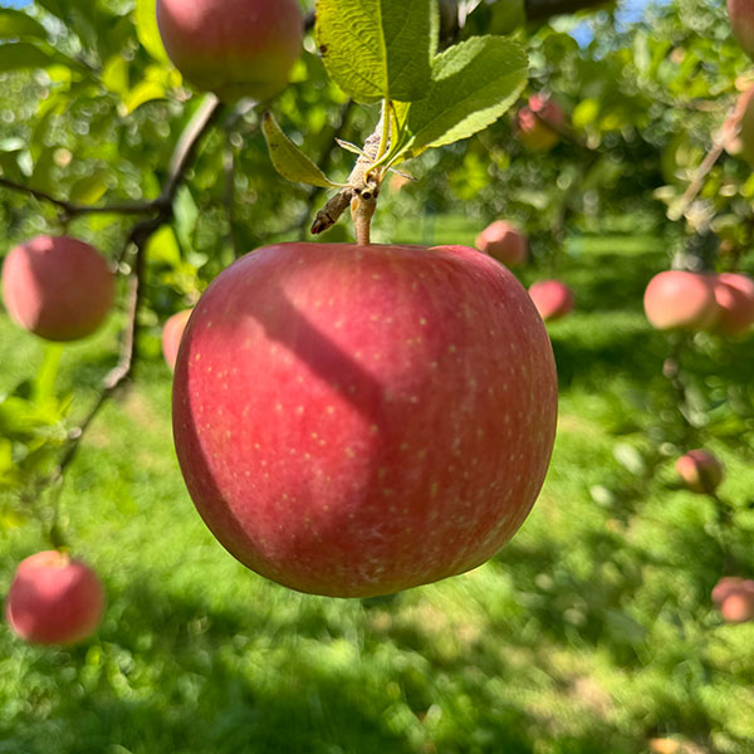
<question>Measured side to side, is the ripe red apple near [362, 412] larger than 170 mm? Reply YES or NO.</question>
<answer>NO</answer>
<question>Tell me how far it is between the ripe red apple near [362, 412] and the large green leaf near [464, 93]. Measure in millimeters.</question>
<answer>roughly 77 mm</answer>
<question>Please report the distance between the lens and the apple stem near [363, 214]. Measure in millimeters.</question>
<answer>roughly 256 mm</answer>
